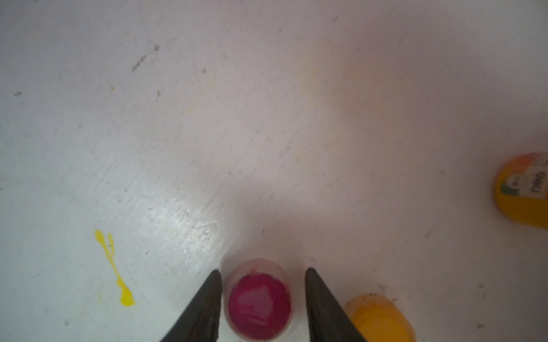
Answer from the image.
i need the depth for the pink paint jar
Round it. Spell it out. -> eight centimetres
